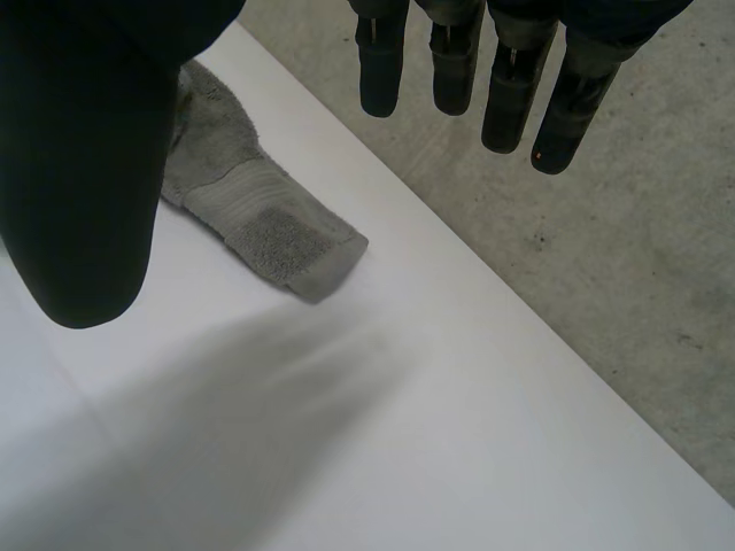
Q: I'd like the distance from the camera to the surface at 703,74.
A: 48.9 centimeters
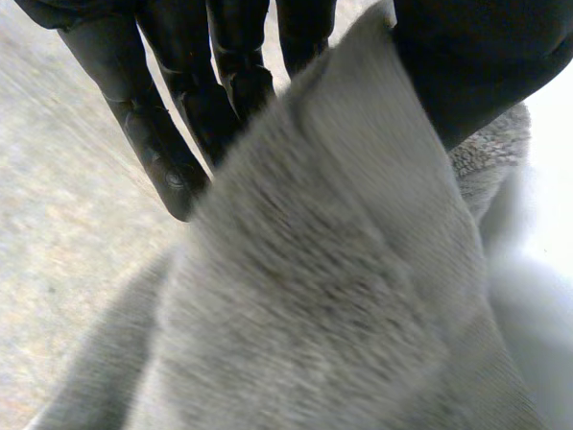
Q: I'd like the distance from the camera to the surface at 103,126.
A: 58.0 centimeters
